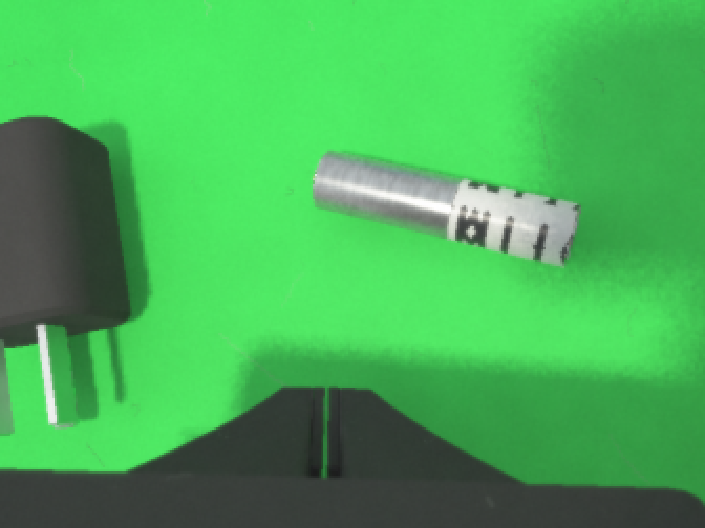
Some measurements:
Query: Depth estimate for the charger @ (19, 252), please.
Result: 141mm.
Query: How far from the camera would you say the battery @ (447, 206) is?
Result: 141mm.
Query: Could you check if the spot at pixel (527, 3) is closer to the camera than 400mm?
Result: Yes.
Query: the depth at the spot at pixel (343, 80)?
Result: 159mm.
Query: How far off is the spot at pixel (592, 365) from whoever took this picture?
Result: 142mm.
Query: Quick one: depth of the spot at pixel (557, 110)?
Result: 149mm.
